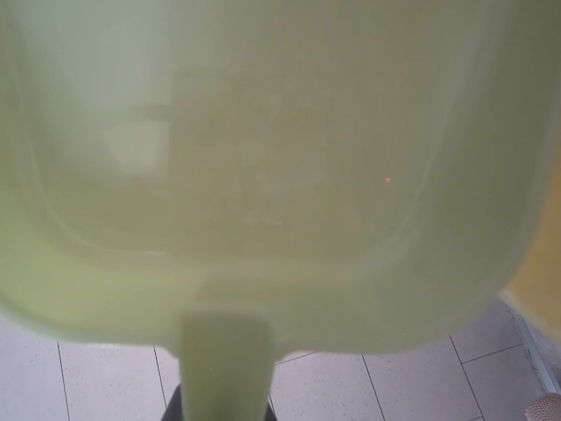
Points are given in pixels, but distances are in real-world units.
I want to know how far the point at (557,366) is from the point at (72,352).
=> 55.6 centimetres
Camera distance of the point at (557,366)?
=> 37.8 centimetres
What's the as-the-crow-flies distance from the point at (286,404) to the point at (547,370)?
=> 28.9 centimetres
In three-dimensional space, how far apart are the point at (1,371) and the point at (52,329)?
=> 39.1 centimetres
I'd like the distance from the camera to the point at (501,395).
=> 42.0 centimetres
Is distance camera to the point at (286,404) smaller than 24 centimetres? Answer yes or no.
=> no
